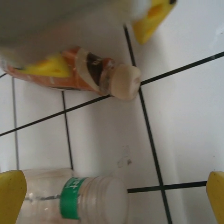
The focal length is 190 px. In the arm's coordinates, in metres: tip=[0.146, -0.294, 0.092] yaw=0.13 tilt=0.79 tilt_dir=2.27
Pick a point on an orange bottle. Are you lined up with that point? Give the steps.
Orange bottle: pixel (81, 70)
Where the gripper would land, going straight down: (160, 165)
Gap right in the picture ≈ -0.059 m
Gap up in the picture ≈ 0.088 m
Picture right, in the arm's axes = (cos(yaw), sin(yaw)) = (cos(0.13), sin(0.13)) = (0.992, 0.130)
Picture up, in the arm's axes = (-sin(yaw), cos(yaw)) = (-0.130, 0.992)
Move = gap right · picture right + gap up · picture up = -0.059 · (0.992, 0.130) + 0.088 · (-0.130, 0.992) = (-0.070, 0.080) m
New position = tip + move = (0.146, -0.294) + (-0.070, 0.080) = (0.076, -0.214) m
Length of the move = √((-0.070)² + 0.080²) = 0.106 m
Lined up (within 0.02 m)? 0.106 ≥ 0.02, so no
